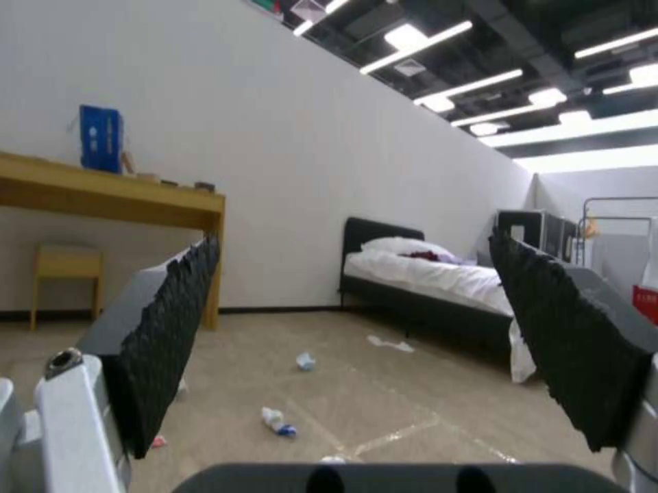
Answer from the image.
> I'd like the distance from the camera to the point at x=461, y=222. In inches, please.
about 204.1 inches
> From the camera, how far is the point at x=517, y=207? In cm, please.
about 627.7 centimetres
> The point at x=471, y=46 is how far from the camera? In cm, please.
about 616.5 centimetres
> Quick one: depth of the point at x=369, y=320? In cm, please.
about 349.8 centimetres
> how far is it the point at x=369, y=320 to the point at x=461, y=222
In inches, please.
about 98.6 inches
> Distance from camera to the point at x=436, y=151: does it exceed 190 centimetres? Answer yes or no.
yes
